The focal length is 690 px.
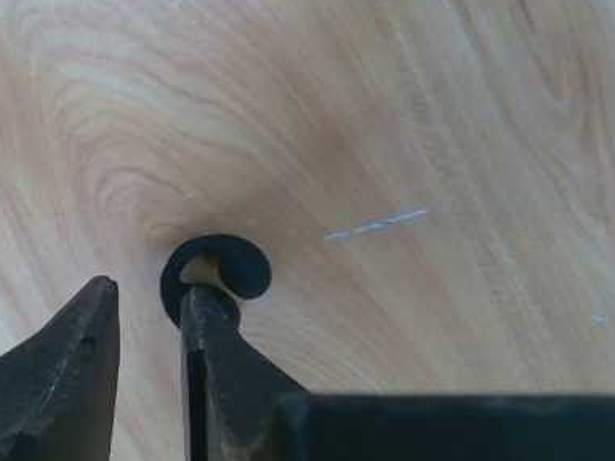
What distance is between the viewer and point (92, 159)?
0.151 m

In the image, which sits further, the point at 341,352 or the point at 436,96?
the point at 341,352

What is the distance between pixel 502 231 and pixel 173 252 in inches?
2.85

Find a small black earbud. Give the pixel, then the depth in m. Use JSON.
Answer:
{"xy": [218, 264], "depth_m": 0.159}

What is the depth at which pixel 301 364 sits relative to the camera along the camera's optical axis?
17.2 cm

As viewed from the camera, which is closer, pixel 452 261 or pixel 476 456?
pixel 476 456

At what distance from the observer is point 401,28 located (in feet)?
0.459

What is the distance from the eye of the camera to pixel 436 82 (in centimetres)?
14.4

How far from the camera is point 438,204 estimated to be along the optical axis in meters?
0.155

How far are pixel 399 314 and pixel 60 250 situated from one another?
3.22 inches

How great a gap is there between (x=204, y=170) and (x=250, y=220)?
0.051 ft

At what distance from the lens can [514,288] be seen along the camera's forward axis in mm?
162

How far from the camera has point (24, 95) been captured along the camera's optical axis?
145mm

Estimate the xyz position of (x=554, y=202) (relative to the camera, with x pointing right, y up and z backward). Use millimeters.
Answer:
(50, 6, -154)

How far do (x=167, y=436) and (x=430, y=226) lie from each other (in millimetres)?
88

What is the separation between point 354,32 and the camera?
0.460ft

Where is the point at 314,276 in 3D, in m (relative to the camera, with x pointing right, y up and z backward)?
(0.001, -0.010, -0.162)

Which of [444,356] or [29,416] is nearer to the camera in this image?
[29,416]
